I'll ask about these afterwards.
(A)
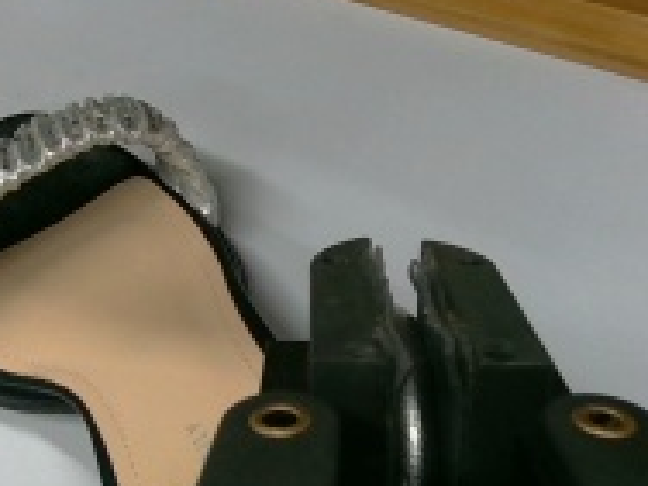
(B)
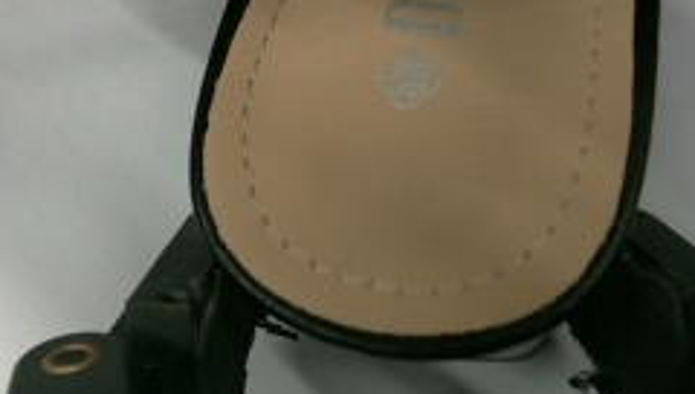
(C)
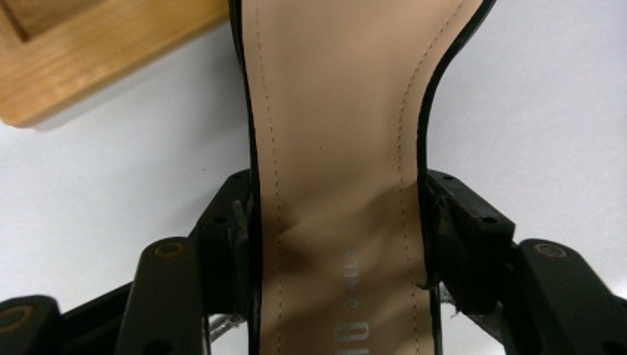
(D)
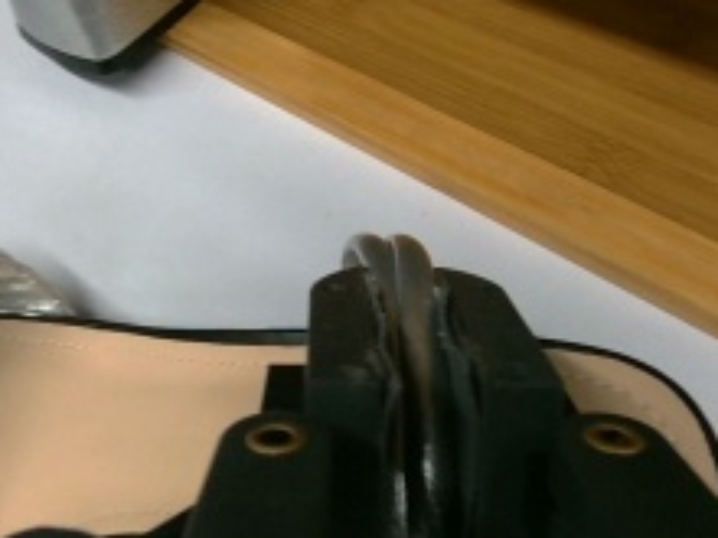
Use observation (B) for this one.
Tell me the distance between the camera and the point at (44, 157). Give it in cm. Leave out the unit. 13.5
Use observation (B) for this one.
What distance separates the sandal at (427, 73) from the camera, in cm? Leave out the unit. 7.9
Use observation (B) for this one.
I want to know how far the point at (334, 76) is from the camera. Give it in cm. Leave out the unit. 8.0
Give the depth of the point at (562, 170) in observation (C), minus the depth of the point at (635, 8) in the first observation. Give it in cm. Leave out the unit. -12.6
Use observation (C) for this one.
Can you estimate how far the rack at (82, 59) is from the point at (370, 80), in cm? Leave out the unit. 9.6
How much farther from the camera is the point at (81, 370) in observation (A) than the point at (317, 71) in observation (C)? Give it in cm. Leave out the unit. 11.4
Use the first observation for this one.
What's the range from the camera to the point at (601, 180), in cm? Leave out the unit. 22.9
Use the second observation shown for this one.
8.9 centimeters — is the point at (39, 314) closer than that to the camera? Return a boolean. False
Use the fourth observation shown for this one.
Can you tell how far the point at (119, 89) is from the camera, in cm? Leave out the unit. 25.3
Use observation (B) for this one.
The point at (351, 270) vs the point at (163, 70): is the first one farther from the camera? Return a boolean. False
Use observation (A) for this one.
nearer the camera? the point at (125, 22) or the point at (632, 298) point at (632, 298)
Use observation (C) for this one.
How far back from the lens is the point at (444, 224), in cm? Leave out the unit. 8.0
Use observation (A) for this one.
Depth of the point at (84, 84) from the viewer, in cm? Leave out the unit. 29.6
